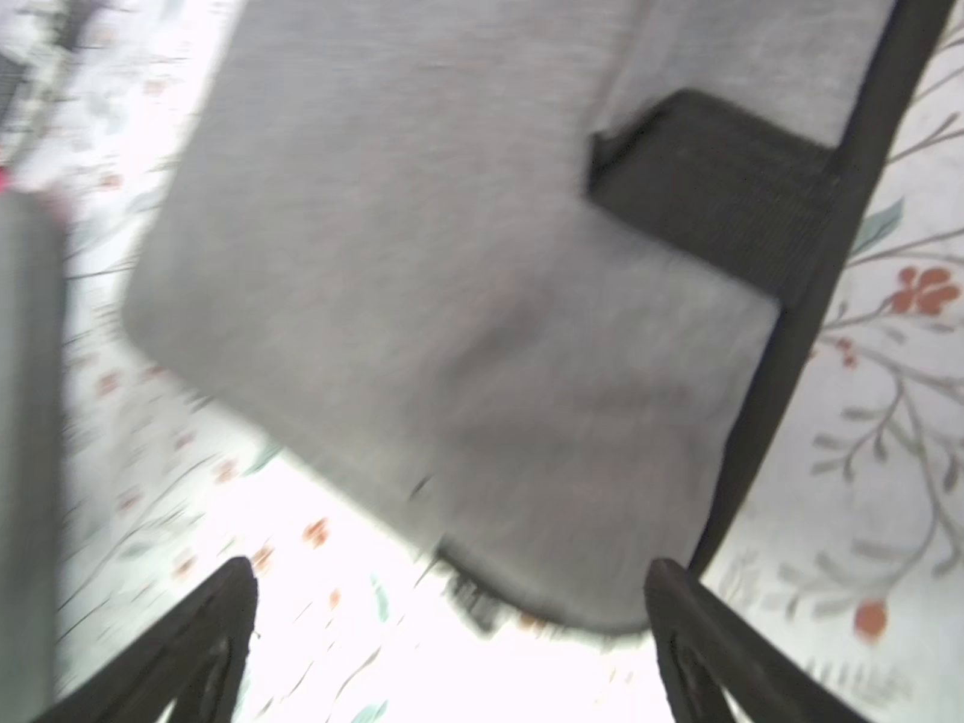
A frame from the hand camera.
Query: For the tool to point directly at the fabric seen at (439, 322), does it move up or down in the camera picture?
Result: Up.
